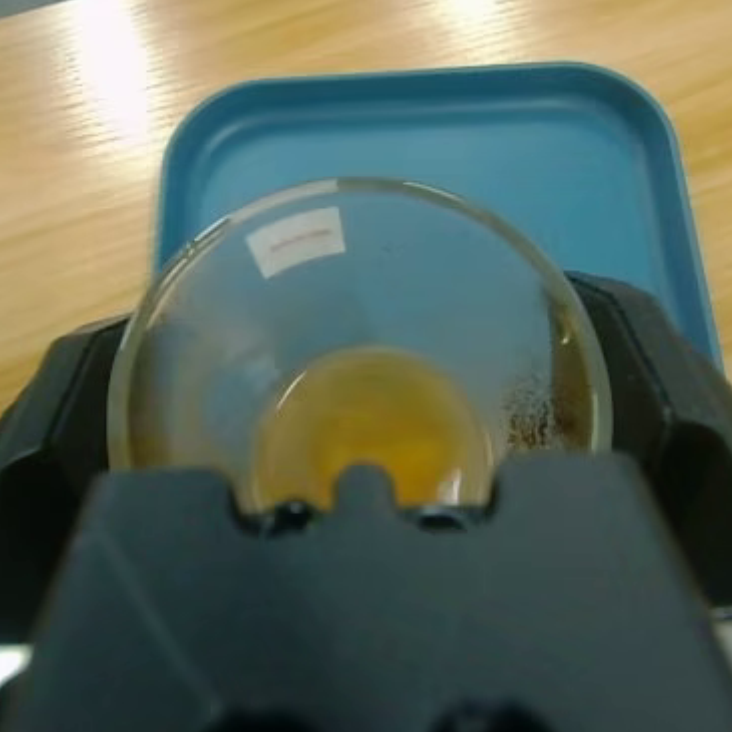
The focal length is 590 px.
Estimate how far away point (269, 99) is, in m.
0.214
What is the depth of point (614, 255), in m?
0.194
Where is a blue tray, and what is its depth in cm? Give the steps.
Location: (564, 149)
Edges: (175, 130), (691, 219)
Span in the image = sqrt((691 - 175)^2 + (219 - 130)^2) = 524 px
Actual span: about 17.3 cm
Distance from the camera = focal length * actual span / span in the image = 590 * 17.3 / 524 = 19.5 cm
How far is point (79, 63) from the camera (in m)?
0.231
